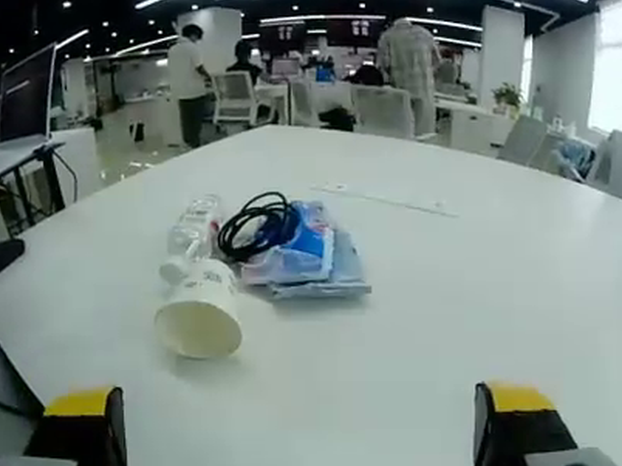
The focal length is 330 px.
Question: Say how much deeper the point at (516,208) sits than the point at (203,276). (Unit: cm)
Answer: 32.3

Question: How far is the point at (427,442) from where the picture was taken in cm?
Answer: 19.7

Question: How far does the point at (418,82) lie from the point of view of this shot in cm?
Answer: 241.5

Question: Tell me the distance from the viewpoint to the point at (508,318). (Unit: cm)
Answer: 31.7

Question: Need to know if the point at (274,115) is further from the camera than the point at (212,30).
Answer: no

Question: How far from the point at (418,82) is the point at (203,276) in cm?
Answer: 268.4

